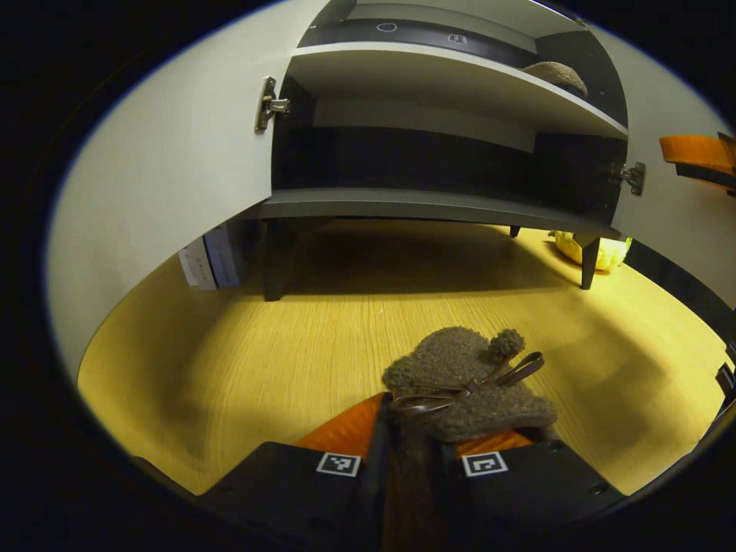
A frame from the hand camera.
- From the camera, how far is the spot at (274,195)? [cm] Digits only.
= 22.0
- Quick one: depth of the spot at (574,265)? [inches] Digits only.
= 14.4
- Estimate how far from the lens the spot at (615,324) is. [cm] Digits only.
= 20.7
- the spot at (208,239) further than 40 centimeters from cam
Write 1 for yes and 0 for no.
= 0
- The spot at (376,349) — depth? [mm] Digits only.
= 212
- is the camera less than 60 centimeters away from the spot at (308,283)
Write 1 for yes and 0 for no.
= 1
